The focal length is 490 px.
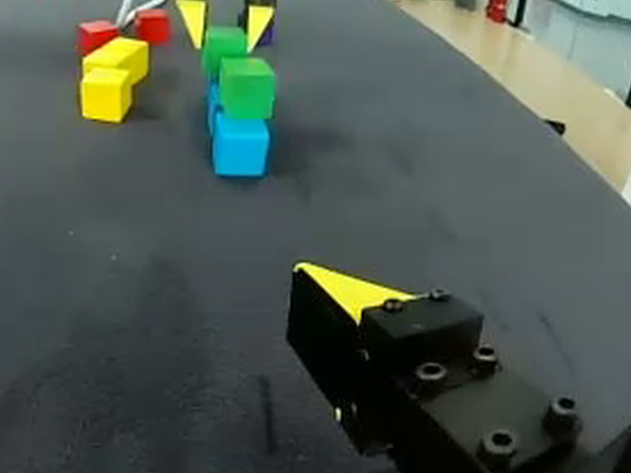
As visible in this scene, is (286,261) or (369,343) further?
(286,261)

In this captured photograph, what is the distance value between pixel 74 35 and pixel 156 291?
0.37m

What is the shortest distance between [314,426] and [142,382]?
0.07 meters

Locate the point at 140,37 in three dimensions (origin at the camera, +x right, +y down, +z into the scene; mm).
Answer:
(-176, -204, 442)

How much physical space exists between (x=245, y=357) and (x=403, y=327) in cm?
13.2

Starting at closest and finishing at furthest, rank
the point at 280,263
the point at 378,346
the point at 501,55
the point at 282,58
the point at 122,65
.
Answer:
1. the point at 378,346
2. the point at 280,263
3. the point at 122,65
4. the point at 282,58
5. the point at 501,55

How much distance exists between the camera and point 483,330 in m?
0.24

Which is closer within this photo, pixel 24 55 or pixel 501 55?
pixel 24 55

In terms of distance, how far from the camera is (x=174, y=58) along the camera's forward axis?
1.392ft

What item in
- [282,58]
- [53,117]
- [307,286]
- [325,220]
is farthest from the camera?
[282,58]

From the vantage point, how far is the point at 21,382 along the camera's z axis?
0.16 m

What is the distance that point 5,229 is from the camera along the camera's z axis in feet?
0.71

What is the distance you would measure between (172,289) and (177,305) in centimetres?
1.1

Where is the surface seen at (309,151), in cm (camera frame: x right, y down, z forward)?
(-0.4, -5.9, 33.8)

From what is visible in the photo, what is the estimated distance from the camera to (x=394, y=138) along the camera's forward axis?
0.38 metres

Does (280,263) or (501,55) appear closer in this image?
(280,263)

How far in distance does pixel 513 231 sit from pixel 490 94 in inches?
9.37

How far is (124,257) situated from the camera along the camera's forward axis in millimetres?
227

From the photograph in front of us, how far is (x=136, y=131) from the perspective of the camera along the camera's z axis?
12.44 inches

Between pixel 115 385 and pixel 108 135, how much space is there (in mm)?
194

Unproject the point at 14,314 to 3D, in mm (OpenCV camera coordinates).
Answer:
(-125, 41, 182)

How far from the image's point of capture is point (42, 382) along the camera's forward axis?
163 mm

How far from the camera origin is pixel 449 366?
0.267ft
